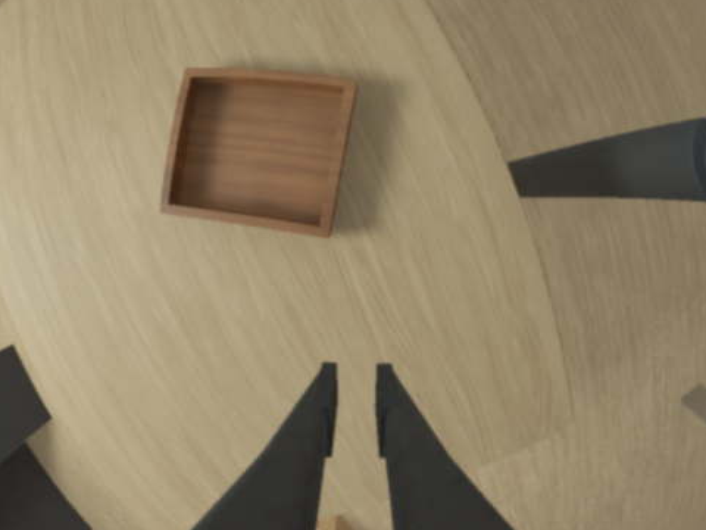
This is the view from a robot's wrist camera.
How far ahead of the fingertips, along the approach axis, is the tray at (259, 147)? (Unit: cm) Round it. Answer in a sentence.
Along the gripper's pointing direction, the tray lies ahead of the fingertips by 14 centimeters.
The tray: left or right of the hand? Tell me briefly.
The tray lies to the gripper's left.
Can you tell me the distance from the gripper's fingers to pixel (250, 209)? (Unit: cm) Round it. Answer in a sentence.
From the fingertips, the distance to pixel (250, 209) comes to 18 centimeters.
